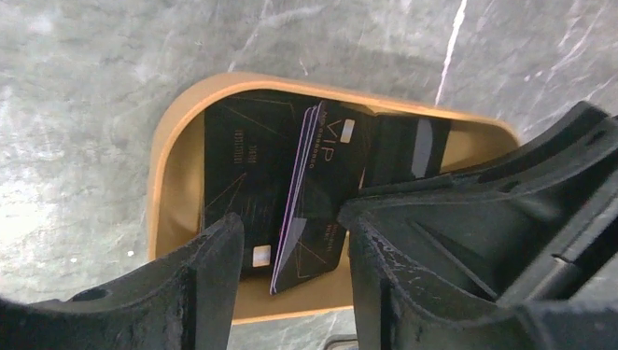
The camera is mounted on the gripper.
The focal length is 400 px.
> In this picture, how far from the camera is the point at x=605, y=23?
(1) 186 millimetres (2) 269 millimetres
2
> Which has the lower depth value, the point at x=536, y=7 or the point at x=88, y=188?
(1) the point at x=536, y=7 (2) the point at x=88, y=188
2
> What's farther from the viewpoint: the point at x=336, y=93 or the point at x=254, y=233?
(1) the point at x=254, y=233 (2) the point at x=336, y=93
1
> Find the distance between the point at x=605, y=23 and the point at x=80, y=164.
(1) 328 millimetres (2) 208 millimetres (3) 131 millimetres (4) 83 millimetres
1
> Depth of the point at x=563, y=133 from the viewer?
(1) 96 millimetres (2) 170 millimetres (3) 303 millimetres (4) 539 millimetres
2
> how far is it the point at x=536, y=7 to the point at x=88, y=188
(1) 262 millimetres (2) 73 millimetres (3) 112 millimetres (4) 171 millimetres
1
